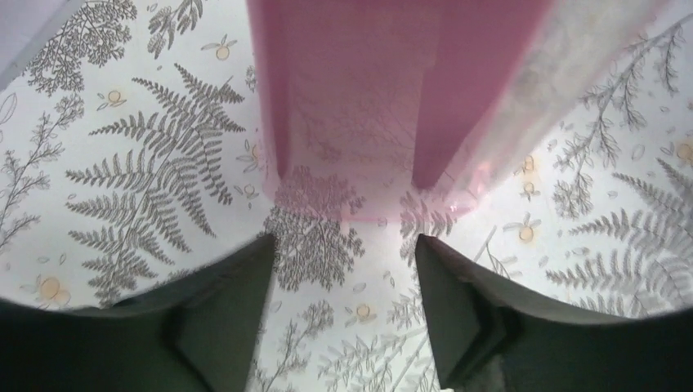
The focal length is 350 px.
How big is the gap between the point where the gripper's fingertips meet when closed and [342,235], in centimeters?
6.2

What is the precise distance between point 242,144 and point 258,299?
0.114 meters

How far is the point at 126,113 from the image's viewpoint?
0.217 m

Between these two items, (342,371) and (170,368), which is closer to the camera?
(170,368)

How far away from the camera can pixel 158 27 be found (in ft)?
0.717

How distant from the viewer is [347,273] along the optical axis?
0.210m

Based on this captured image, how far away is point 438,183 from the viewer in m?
0.209

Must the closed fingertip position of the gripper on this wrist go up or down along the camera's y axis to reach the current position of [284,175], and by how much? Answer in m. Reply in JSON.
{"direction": "up", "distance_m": 0.033}

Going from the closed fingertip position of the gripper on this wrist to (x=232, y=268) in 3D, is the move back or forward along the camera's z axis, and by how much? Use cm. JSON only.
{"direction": "back", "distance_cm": 4.6}

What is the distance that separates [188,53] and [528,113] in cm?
21.2

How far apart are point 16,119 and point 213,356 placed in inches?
9.27

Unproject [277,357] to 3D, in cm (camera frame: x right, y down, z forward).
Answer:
(-4.2, 9.4, 20.9)

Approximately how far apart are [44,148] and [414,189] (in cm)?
23.2

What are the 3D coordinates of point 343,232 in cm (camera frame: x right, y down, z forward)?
(-0.3, 1.9, 21.1)

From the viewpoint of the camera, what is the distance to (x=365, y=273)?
0.210 metres

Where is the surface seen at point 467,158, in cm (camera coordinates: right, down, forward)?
(7.1, -2.5, 21.0)

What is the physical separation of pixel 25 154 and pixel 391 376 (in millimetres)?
264

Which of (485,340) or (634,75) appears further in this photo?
(634,75)

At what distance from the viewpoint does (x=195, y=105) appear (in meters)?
0.216

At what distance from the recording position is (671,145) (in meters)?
0.208

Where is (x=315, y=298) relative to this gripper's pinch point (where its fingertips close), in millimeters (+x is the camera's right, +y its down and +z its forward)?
(-18, 40, 61)

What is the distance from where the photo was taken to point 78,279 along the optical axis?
214 mm

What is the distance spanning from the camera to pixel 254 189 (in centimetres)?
21.3

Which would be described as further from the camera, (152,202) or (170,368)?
(152,202)

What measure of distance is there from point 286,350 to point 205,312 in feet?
0.466
